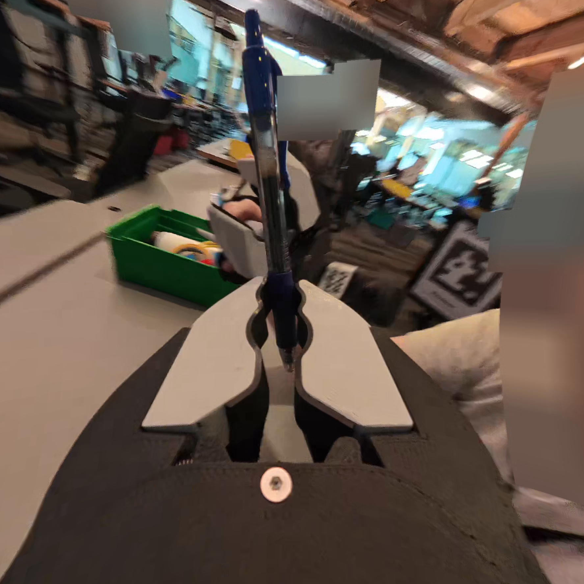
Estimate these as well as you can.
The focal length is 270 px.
(1) Between the black-and-white marker board seen at <461, 271> and the grey table seen at <43, 326>, which is further from where the shot was taken?
Solution: The black-and-white marker board.
(2) Does the blue pen seen at <266, 175> fall at a range of less than 0.14 feet from the camera? Write 1 for yes and 0 for no.
Solution: 0
(3) In three-dimensional space, how far apart are the grey table seen at <43, 326> and the black-and-white marker board seen at <461, 271>? Round it.
Solution: About 3 feet, straight-line.
(4) The surface at <31, 349> — depth? Round it.
Solution: I'd say 1 foot.
(5) What's the camera depth reading for the surface at <37, 90>? Round it.
Solution: Somewhere near 8 feet.
(6) Quick one: depth of the surface at <419, 166>? Round it.
Solution: The surface at <419, 166> sits about 16 feet away.
